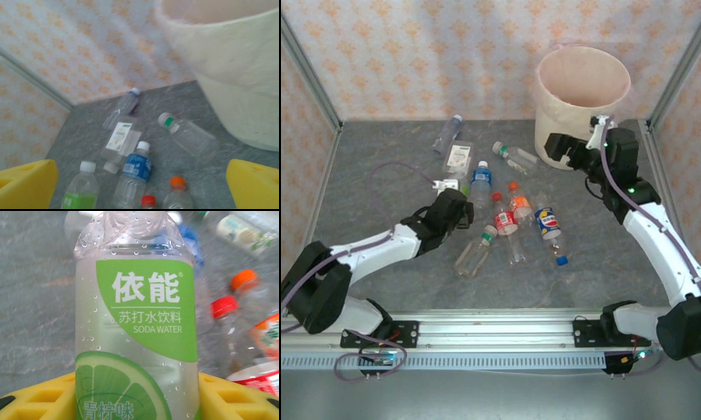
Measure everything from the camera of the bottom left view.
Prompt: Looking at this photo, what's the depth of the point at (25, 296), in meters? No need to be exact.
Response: 0.20 m

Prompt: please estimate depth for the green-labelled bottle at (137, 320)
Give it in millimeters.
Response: 62 mm

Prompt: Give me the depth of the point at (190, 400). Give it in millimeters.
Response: 64 mm

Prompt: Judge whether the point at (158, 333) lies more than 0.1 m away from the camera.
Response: no

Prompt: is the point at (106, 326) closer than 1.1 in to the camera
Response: no

